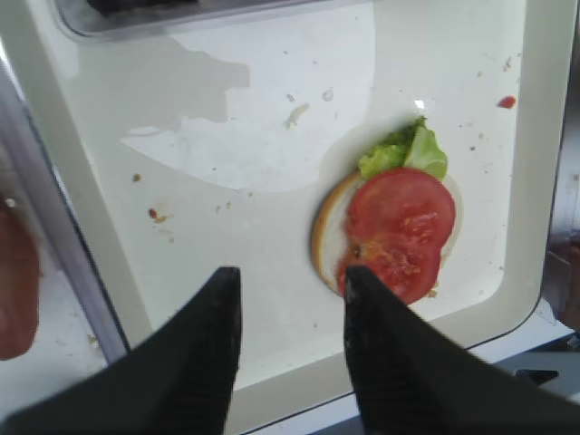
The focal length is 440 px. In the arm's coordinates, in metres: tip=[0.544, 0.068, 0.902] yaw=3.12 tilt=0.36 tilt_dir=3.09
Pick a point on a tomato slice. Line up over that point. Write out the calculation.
Tomato slice: at (401, 213)
Spot straight below the gripper: (210, 171)
Offset right in the image ≈ 0.093 m
Offset up in the image ≈ -0.024 m
Image right, in the arm's axes = (cos(yaw), sin(yaw)) = (cos(3.12), sin(3.12)) = (-1.000, 0.022)
Image up, in the arm's axes = (-sin(yaw), cos(yaw)) = (-0.022, -1.000)
Move = offset right × image right + offset up × image up = 0.093 × (-1.000, 0.022) + (-0.024) × (-0.022, -1.000) = (-0.092, 0.026) m
New position = tip + move = (0.544, 0.068) + (-0.092, 0.026) = (0.452, 0.094) m
Distance to move = √((-0.092)² + 0.026²) = 0.096 m
Already lined up (within 0.02 m)? 0.096 ≥ 0.02, so no
